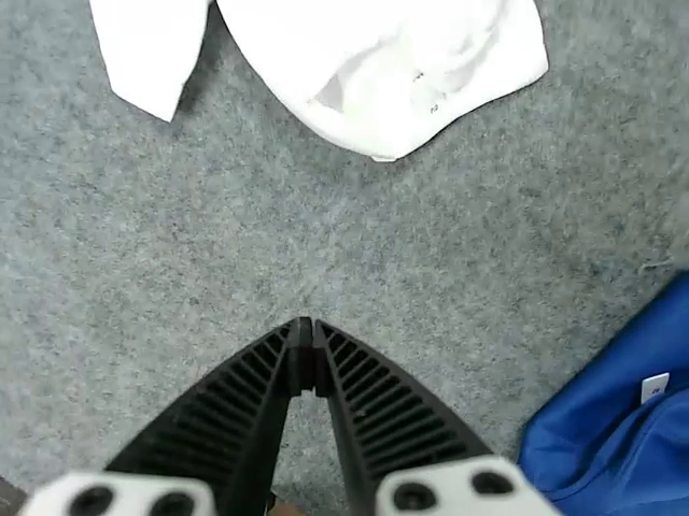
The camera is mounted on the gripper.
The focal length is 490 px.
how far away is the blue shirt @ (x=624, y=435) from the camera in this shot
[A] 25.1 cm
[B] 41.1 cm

[A] 25.1 cm

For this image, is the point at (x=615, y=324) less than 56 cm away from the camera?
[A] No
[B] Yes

[B] Yes

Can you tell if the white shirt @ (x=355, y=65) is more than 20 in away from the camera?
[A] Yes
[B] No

[B] No

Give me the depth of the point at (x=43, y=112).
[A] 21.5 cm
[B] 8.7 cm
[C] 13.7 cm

[A] 21.5 cm

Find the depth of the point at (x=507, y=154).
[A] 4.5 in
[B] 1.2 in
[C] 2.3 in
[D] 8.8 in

[D] 8.8 in

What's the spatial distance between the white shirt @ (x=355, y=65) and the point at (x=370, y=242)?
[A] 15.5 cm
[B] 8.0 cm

[B] 8.0 cm

